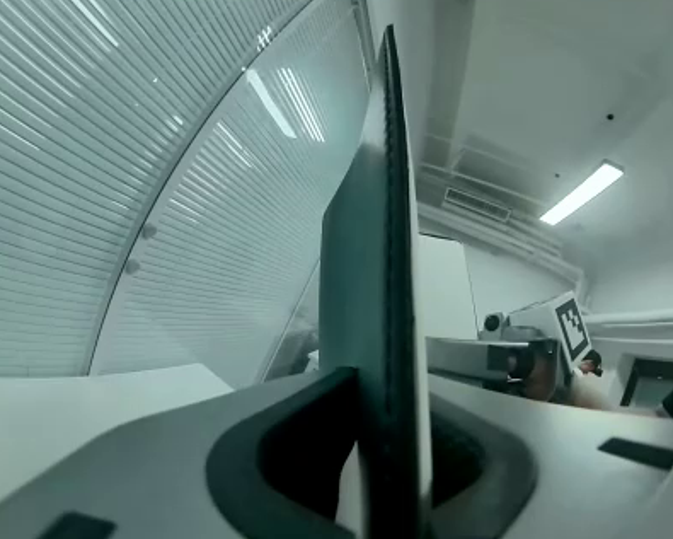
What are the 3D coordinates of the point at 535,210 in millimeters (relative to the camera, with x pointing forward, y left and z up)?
(3790, -3604, 1022)

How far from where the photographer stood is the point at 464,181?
407.8 centimetres

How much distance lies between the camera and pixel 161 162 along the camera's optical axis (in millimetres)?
620

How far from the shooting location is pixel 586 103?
1.691 meters

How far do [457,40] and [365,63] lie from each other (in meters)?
1.640

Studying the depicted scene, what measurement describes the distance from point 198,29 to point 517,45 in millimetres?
2862

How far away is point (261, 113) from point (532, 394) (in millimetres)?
1081

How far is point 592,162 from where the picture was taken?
230.0 cm

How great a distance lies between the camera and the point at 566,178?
282.4cm

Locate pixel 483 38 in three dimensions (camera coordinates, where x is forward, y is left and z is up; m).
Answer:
(1.736, -1.426, 2.307)

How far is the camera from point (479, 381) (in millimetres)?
179

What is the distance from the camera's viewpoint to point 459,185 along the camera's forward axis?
422.0cm

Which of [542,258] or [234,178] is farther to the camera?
[542,258]

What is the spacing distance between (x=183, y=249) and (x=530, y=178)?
4593 mm

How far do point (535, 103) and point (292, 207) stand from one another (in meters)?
3.069

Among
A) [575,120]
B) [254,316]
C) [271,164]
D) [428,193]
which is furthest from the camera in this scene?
[428,193]

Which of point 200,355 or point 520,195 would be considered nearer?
point 200,355

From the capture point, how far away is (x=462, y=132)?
124.94 inches

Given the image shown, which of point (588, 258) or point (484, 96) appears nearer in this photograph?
point (484, 96)

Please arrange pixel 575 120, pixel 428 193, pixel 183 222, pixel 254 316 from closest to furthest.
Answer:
pixel 183 222 < pixel 254 316 < pixel 575 120 < pixel 428 193

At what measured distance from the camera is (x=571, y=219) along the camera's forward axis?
10.697 ft

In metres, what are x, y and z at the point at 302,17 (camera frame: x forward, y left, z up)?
(0.729, 0.157, 0.958)

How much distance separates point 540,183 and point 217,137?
14.911ft
